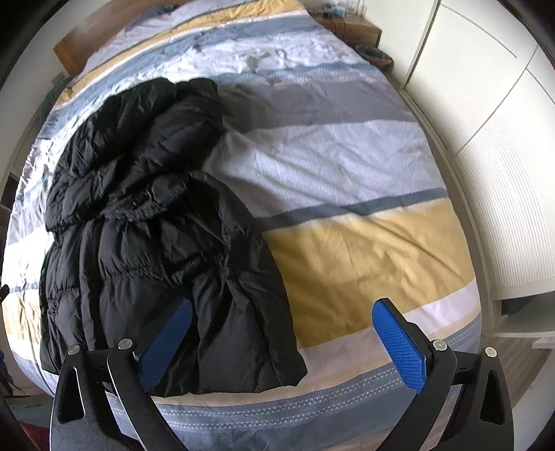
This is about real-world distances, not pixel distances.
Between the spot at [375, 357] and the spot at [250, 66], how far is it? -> approx 704 mm
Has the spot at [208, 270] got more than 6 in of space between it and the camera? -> Yes
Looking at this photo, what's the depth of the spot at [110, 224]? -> It's about 259 mm away.
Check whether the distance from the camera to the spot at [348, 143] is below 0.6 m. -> Yes
